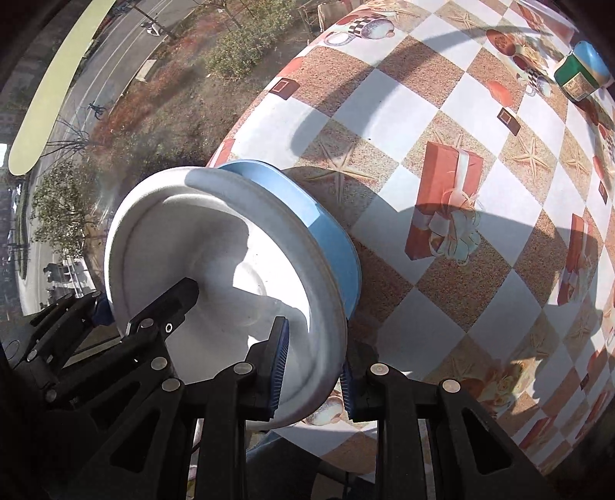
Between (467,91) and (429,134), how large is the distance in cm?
8.2

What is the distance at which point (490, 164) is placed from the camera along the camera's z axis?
161mm

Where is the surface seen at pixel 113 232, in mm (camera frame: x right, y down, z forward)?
(-123, -19, 112)

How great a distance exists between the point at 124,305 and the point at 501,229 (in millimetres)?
318

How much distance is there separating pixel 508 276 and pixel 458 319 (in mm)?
66

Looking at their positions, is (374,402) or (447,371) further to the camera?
(447,371)

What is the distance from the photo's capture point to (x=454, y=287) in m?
0.181

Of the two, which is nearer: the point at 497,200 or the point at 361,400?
the point at 361,400

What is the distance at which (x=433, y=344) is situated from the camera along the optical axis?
190 mm

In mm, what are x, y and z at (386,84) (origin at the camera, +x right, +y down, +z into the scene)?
(73, -169, 171)

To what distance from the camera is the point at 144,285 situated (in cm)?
14.0

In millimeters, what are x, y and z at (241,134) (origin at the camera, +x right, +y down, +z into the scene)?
(-66, -125, 202)

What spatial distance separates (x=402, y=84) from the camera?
16.8 cm

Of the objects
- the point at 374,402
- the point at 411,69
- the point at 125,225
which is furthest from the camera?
the point at 411,69

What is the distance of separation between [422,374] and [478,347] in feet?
0.208

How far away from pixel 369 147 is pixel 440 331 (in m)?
0.175

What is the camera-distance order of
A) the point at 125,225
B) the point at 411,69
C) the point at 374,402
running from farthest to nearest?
the point at 411,69 → the point at 125,225 → the point at 374,402

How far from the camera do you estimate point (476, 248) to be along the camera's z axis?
6.82 inches

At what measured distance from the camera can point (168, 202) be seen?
117 millimetres

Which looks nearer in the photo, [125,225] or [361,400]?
[361,400]

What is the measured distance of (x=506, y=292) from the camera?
169mm

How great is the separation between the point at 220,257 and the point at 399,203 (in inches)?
5.72

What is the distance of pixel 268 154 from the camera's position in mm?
200
